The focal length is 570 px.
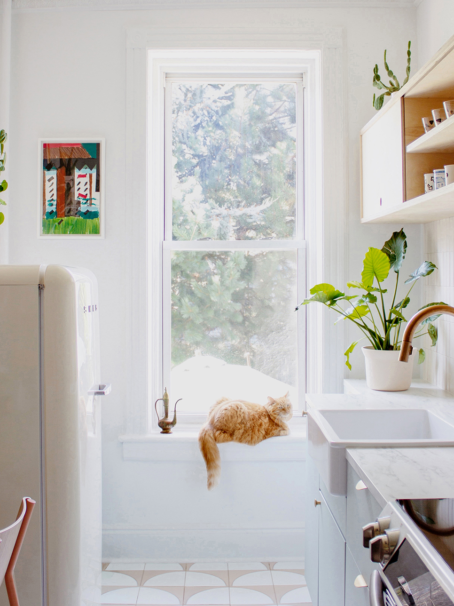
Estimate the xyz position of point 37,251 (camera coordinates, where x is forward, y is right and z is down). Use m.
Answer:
(2.81, -0.93, -0.25)

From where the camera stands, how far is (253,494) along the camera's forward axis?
2.78m

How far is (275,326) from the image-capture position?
3.01 meters

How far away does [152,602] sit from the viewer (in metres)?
2.37

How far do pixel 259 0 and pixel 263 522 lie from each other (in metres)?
2.53

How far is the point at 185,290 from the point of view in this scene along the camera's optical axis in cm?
301

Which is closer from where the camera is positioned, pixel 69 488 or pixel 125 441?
pixel 69 488

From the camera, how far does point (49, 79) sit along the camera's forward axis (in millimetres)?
2852

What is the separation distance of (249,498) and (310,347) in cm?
83

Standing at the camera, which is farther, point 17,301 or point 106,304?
point 106,304

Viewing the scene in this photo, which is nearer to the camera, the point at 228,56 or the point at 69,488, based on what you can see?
the point at 69,488

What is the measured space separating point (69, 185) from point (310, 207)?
1.22m

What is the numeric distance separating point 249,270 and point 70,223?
93cm

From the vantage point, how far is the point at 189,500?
2768 millimetres

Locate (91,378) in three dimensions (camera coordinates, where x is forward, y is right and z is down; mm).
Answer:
(2034, -489, 272)

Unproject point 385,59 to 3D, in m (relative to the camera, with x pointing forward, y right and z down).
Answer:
(2.59, 0.69, -1.05)

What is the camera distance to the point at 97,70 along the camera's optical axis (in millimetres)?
2854

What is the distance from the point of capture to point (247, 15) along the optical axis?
2834 millimetres

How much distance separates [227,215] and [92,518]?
167cm

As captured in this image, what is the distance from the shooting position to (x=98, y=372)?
222cm

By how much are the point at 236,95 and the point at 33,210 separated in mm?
1195
